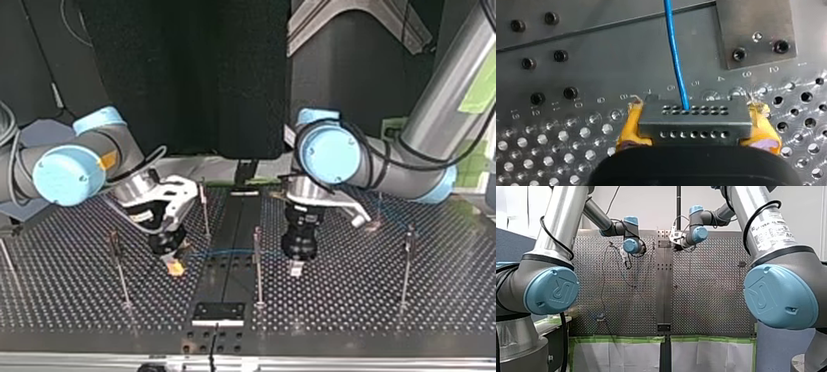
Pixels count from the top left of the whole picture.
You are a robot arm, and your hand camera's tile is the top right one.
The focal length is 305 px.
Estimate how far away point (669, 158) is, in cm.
8.4
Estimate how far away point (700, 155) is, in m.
0.09
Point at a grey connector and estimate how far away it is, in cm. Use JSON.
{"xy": [693, 120], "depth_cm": 11.3}
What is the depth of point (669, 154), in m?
0.09
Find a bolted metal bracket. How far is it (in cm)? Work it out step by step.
Position in the image: (751, 16)
Edges: (717, 20), (790, 12)
Size in pixels = √((790 - 717)² + (20 - 12)²) = 73 px
Physical size ≈ 5.2 cm
Distance = focal length × physical size / size in pixels = 305 × 5.2 / 73 = 21.7 cm
